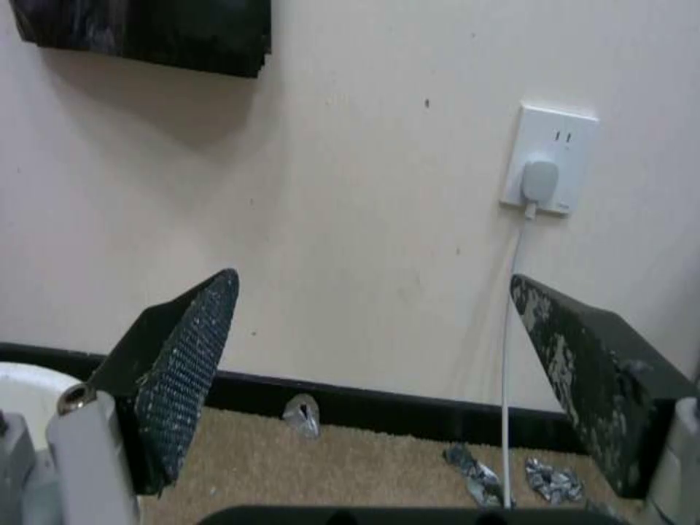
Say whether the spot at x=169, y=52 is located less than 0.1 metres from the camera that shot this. no
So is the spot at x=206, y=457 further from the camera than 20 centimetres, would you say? yes
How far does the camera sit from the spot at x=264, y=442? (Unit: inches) Estimated at 20.4 inches.
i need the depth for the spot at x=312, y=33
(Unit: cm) About 37.2 centimetres from the camera.
